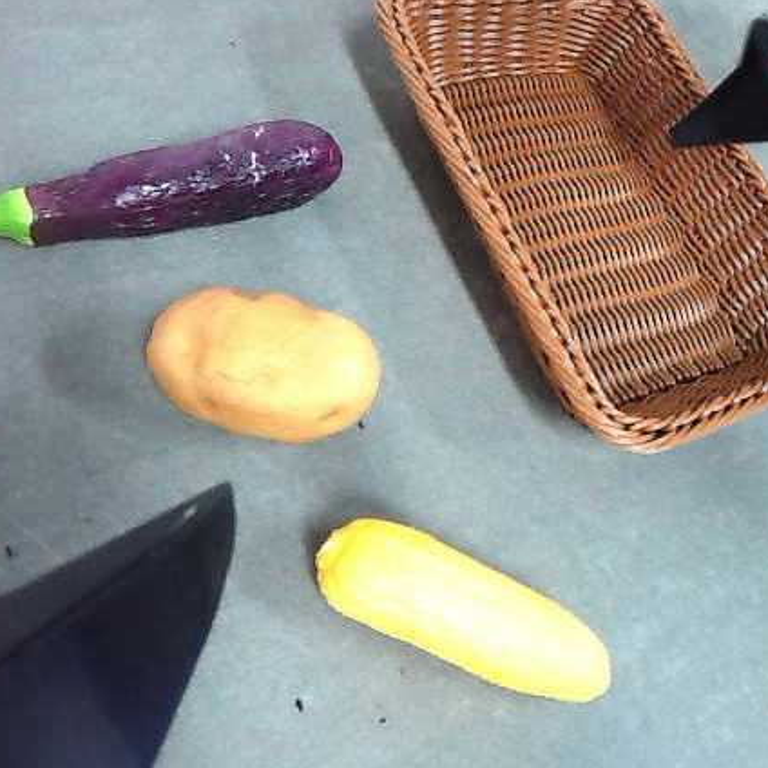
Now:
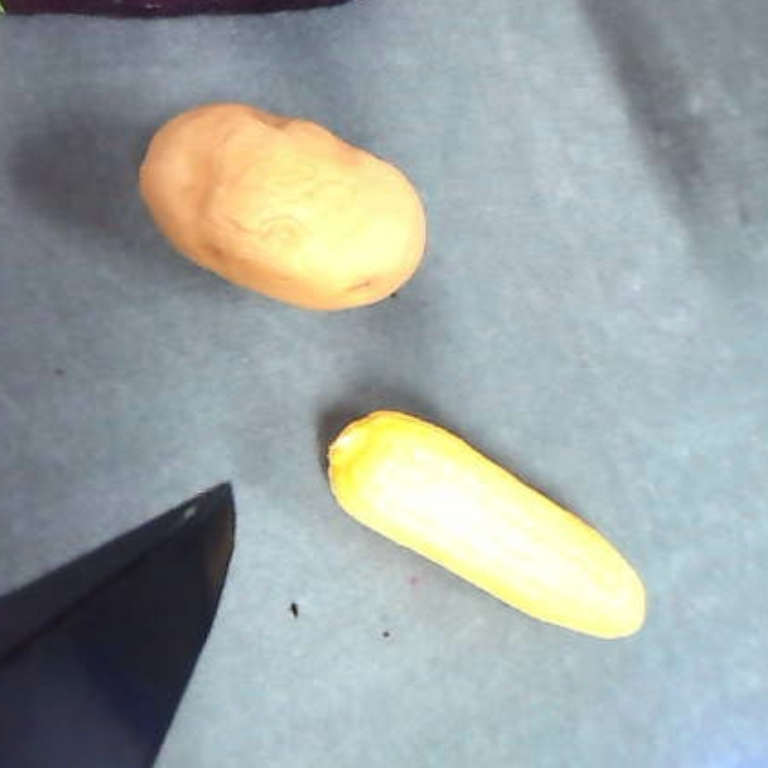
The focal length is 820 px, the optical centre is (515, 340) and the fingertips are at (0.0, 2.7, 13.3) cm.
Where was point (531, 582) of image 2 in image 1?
[504, 653]
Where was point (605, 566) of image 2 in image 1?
[567, 630]
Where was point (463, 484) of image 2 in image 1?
[432, 568]
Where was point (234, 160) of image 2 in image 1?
[220, 328]
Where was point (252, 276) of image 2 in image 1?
[241, 418]
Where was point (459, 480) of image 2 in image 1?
[428, 566]
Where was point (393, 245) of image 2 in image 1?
[354, 377]
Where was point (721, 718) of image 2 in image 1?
out of view
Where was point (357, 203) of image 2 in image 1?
[321, 348]
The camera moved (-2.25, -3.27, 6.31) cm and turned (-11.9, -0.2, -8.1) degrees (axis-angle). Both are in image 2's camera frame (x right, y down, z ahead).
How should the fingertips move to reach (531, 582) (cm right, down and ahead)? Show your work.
Same point in image 1: (504, 653)
Lens distortion: small
Corrected for the turn = (504, 653) rotated by (11.9, 0.2, 8.1) degrees = (477, 466)
Parallax in y = 466 - 582 = -116 px
Pixels from centre = 466 - 340 = 126 px
Depth = (focal length × move down - pixels from centre × move ahead) / parallax = (820 × (-3.27) - 126 × 6.31) / (-116) = (-2681.4 - 795.06) / (-116) = -3476.46 / (-116) = 30.0 cm
Right of the camera = (x - centre x) × depth / focal length = (531 - 515) × 30.0 / 820 = 0.6 cm
Down from the camera = (y - centre y) × depth / focal length = (582 - 340) × 30.0 / 820 = 8.9 cm
Offset = (right, down, depth) - fingertips = (0.6, 8.9, 30.0) - (0.0, 2.7, 13.3) = (0.6, 6.2, 16.7) cm
Between the fingers? no
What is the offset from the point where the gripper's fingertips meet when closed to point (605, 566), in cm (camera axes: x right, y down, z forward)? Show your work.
Same point in image 1: (567, 630)
Lens distortion: small
Corrected for the turn = (567, 630) rotated by (11.9, 0.2, 8.1) degrees = (540, 454)
Parallax in y = 454 - 566 = -112 px
Pixels from centre = 454 - 340 = 114 px
Depth = (focal length × move down - pixels from centre × move ahead) / parallax = (820 × (-3.27) - 114 × 6.31) / (-112) = (-2681.4 - 719.34) / (-112) = -3400.74 / (-112) = 30.4 cm
Right of the camera = (x - centre x) × depth / focal length = (605 - 515) × 30.4 / 820 = 3.3 cm
Down from the camera = (y - centre y) × depth / focal length = (566 - 340) × 30.4 / 820 = 8.4 cm
Offset = (right, down, depth) - fingertips = (3.3, 8.4, 30.4) - (0.0, 2.7, 13.3) = (3.3, 5.7, 17.1) cm
Between the fingers? no
